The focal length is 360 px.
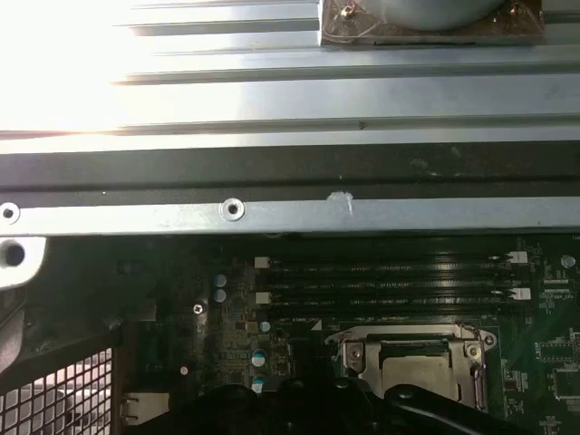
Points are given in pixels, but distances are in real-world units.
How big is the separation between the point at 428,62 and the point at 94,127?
9.87 inches

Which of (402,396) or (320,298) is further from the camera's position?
(320,298)

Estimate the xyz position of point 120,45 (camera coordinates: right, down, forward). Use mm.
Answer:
(-128, -134, 271)

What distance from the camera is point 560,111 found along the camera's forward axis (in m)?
0.253

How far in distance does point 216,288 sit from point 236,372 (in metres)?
0.052

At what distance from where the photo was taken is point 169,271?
224 millimetres

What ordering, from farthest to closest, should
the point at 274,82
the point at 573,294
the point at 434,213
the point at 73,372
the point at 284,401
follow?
the point at 274,82, the point at 573,294, the point at 73,372, the point at 284,401, the point at 434,213

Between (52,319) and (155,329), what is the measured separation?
115mm

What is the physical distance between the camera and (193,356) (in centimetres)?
21.9

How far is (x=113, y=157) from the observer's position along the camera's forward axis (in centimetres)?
8.0

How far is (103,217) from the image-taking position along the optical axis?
0.257 ft

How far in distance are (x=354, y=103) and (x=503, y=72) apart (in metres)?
0.110

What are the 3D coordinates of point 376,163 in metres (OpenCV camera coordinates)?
(0.019, -0.012, 0.076)

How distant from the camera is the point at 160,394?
189 mm

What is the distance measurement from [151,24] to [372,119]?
182mm

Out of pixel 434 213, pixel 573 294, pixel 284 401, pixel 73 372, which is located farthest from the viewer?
pixel 573 294

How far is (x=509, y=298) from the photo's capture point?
0.679 ft

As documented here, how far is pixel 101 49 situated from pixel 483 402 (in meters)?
0.354

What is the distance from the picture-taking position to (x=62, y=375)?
14.6 centimetres

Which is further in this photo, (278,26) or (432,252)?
(278,26)

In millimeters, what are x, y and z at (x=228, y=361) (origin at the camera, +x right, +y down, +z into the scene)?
(-36, 85, 218)

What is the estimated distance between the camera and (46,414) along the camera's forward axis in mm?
135

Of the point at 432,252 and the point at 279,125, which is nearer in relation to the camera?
the point at 432,252
